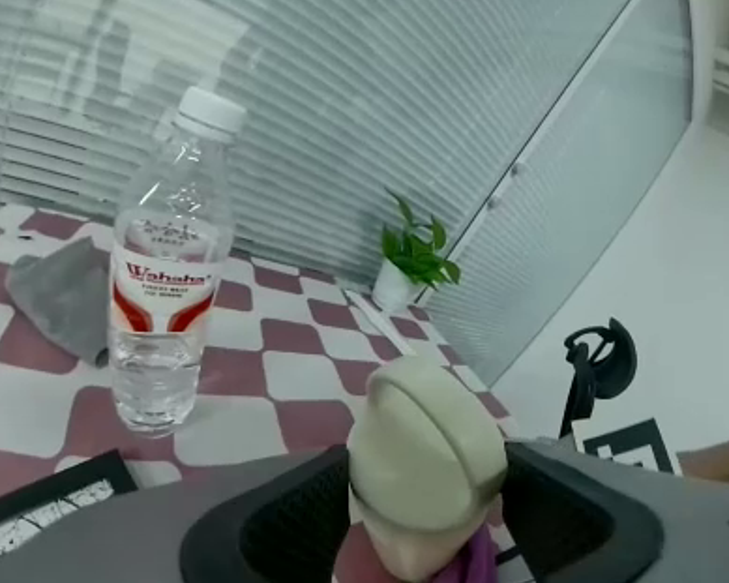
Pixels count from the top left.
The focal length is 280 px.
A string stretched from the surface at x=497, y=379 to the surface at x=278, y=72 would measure 176.4 centimeters.
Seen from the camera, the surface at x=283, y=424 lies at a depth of 25.8 centimeters.
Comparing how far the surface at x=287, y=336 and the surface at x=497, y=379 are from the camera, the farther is the surface at x=497, y=379.
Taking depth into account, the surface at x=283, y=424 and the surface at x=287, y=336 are 13.8 centimeters apart.
